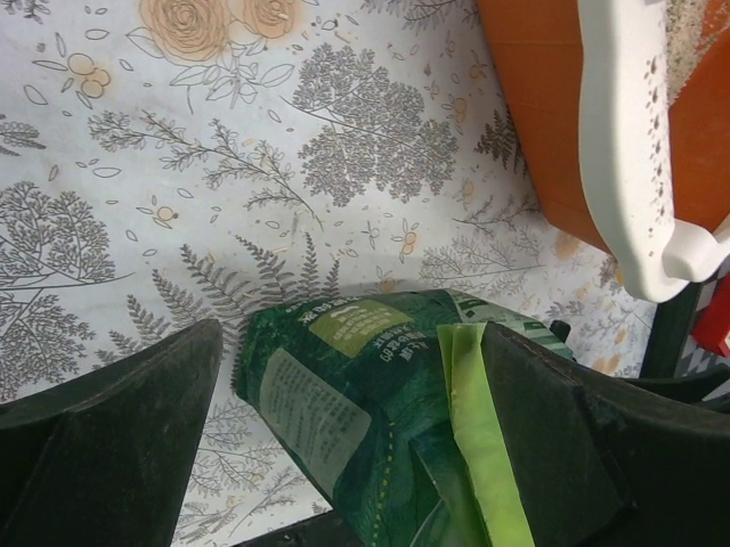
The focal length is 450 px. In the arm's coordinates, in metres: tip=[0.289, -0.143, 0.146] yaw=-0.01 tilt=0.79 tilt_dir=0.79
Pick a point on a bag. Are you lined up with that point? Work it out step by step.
Bag: pixel (365, 422)
Going straight down, the gripper lands at: (223, 246)
Offset right in the picture ≈ 0.019 m
Offset up in the picture ≈ -0.056 m
Picture right, in the arm's axes = (cos(yaw), sin(yaw)) = (cos(-0.01), sin(-0.01)) = (1.000, -0.010)
Picture up, in the arm's axes = (-sin(yaw), cos(yaw)) = (0.010, 1.000)
Move = offset right × picture right + offset up × picture up = 0.019 × (1.000, -0.010) + (-0.056) × (0.010, 1.000) = (0.018, -0.056) m
New position = tip + move = (0.289, -0.143) + (0.018, -0.056) = (0.307, -0.199) m
Length of the move = √(0.018² + (-0.056)²) = 0.059 m
Lined up (within 0.02 m)? 0.059 ≥ 0.02, so no
